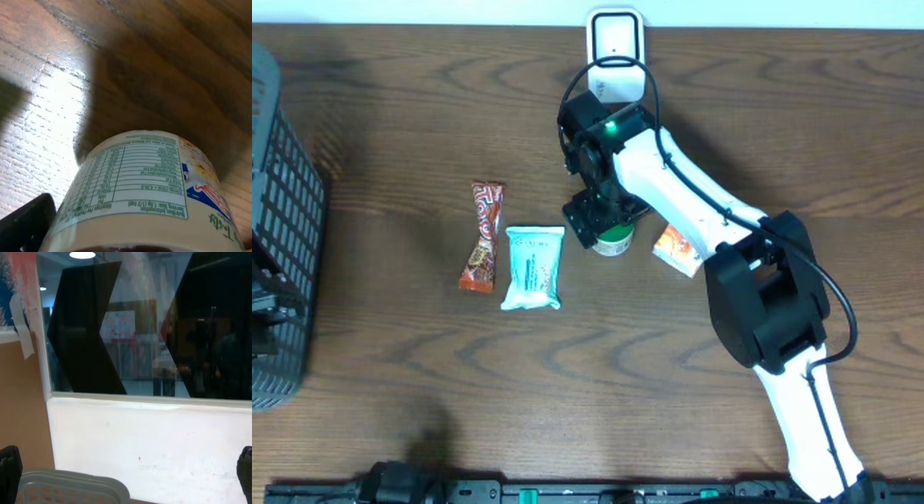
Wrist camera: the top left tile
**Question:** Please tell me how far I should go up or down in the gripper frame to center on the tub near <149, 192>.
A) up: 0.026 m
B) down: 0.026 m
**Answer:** A) up: 0.026 m

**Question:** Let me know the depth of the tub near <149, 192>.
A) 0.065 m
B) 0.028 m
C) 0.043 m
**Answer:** A) 0.065 m

